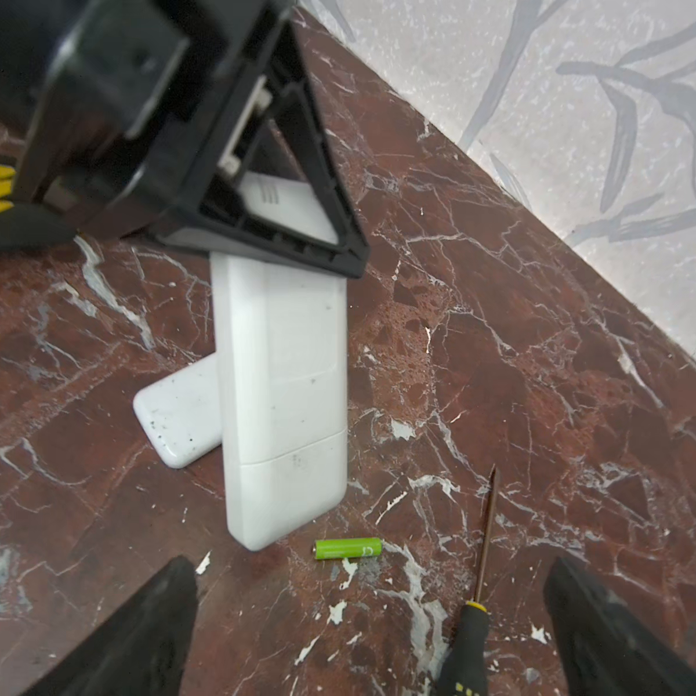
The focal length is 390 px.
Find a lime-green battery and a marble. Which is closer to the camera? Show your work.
Lime-green battery: pixel (333, 547), depth ≈ 24.4 cm
Marble: pixel (8, 508), depth ≈ 21.2 cm
Comparison: 21.2 < 24.4
Closer: marble
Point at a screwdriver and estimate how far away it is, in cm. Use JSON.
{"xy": [460, 673], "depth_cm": 22.2}
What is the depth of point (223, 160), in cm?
10.1
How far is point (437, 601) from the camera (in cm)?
25.7
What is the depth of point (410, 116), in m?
0.56
